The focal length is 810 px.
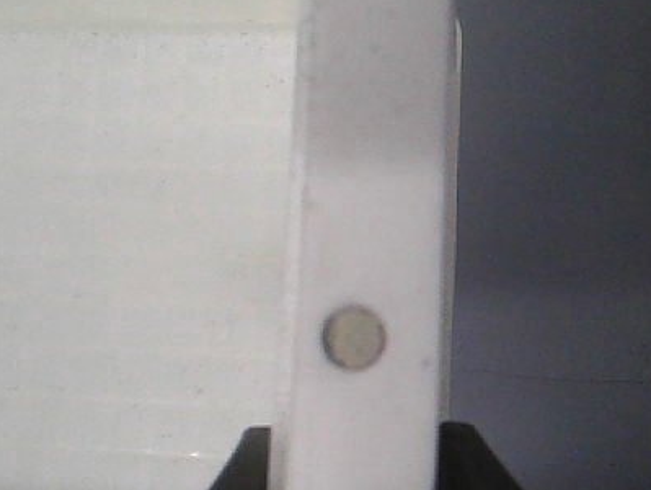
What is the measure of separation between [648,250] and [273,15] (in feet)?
2.636

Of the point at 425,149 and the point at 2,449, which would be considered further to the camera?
the point at 2,449

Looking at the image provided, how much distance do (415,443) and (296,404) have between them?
0.040ft

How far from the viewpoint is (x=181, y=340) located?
0.395 m

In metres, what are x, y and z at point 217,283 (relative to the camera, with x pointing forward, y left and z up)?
(0.406, 0.054, -0.019)

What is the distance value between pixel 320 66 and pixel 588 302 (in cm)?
103.0

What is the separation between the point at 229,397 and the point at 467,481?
0.277 meters

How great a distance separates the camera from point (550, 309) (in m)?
1.058

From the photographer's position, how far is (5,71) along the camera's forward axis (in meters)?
0.546

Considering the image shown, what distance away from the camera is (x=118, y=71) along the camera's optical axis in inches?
19.61

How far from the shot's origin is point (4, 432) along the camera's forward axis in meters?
0.412

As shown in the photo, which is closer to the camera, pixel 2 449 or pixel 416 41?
pixel 416 41

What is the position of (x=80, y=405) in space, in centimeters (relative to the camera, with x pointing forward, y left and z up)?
(40.0, 12.0, -7.9)

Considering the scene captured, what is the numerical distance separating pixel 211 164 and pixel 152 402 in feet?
0.463

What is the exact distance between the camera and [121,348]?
16.06 inches

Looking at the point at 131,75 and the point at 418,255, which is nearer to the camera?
the point at 418,255

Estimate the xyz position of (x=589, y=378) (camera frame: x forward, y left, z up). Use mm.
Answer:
(1028, -341, -172)

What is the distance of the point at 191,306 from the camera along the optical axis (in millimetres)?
405

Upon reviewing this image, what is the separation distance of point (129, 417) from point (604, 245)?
0.833 meters

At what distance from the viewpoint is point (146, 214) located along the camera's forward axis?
0.452 metres

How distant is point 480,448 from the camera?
11.2 centimetres
